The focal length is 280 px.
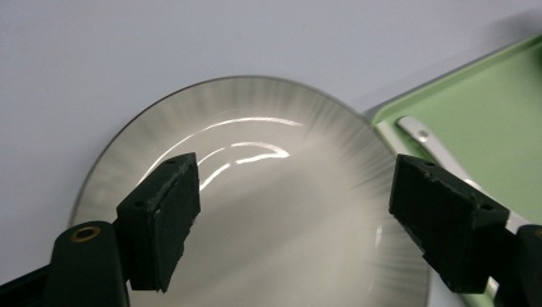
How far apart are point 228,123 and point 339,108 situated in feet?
0.24

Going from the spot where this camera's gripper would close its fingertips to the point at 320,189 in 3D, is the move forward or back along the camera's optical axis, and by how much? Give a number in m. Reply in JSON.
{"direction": "forward", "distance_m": 0.065}

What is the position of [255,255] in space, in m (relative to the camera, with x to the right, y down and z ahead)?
(-0.008, 0.058, 0.156)

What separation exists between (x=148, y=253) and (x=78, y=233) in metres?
0.02

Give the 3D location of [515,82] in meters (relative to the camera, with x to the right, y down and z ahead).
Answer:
(0.230, -0.066, 0.257)

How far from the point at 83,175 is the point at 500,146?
0.30 metres

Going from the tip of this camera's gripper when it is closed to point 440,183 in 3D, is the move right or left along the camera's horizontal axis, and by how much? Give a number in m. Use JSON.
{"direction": "right", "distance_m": 0.037}

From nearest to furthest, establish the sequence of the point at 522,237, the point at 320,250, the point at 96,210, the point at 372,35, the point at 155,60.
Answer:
the point at 522,237
the point at 96,210
the point at 320,250
the point at 155,60
the point at 372,35

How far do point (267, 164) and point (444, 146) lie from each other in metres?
0.13

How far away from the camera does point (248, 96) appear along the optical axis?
0.18 metres

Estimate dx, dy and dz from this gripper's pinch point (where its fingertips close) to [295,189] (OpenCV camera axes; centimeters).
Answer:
(0.6, 1.7, 6.4)

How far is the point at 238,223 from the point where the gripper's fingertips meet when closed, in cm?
6.7

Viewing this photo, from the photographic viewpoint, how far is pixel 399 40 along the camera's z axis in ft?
0.84

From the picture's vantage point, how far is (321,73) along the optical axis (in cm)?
22.2

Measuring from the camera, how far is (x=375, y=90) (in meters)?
0.23

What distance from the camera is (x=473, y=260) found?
0.221 feet

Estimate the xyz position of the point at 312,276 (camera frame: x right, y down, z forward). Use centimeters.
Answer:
(2.4, 7.0, 15.6)

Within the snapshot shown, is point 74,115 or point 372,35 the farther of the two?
point 372,35

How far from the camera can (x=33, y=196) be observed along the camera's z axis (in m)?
0.15

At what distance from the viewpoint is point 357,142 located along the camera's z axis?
177mm

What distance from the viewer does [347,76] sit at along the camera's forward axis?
0.23 m

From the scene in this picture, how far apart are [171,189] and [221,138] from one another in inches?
4.22

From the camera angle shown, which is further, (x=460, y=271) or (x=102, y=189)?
(x=102, y=189)

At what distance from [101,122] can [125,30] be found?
0.257 feet

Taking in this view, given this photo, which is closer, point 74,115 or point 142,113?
point 142,113

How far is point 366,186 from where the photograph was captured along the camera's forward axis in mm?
176

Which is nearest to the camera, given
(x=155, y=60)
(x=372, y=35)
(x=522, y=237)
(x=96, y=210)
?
(x=522, y=237)
